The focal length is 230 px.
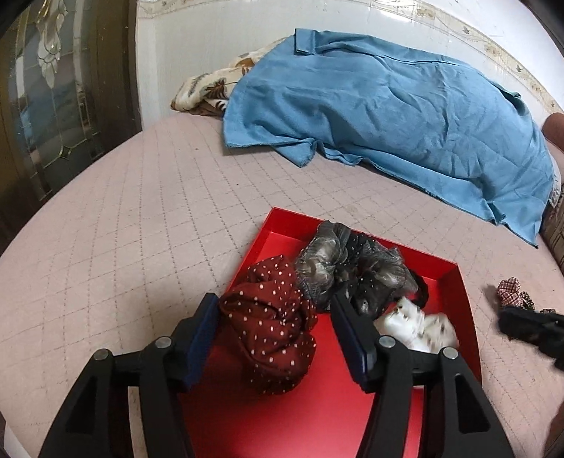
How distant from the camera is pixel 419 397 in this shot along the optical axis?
12.9 centimetres

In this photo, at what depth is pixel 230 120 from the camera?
441mm

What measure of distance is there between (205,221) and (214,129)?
0.335 metres

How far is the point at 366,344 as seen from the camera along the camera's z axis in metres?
0.072

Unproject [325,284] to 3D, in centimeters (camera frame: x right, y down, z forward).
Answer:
(3.4, 4.3, 17.2)

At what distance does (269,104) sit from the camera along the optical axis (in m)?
0.441

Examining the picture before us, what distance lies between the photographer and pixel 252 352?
10.4 centimetres

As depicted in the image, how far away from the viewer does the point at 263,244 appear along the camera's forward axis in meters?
0.239

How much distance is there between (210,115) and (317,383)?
0.643 metres

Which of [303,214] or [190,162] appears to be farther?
[190,162]

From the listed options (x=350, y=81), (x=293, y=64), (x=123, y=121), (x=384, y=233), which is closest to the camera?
(x=384, y=233)

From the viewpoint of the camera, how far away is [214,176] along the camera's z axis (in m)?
0.349

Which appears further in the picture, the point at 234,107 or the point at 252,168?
the point at 234,107

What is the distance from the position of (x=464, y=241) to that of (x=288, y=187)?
32.8 centimetres

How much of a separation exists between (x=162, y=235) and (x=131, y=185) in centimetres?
16.0

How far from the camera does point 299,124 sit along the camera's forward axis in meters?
0.444

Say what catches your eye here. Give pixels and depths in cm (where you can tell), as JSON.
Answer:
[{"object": "red tray", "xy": [467, 324]}, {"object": "maroon scrunchie", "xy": [271, 324], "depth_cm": 11.5}]

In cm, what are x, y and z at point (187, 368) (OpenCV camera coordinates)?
(-3.3, 4.8, 6.3)
